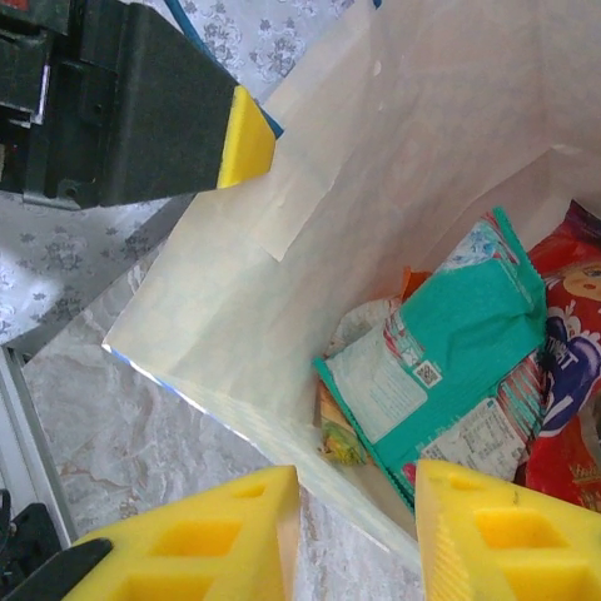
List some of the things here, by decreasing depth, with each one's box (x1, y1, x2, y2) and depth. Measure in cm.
- orange snack packet: [317, 267, 431, 466], 28.5 cm
- teal snack packet: [316, 209, 546, 507], 24.2 cm

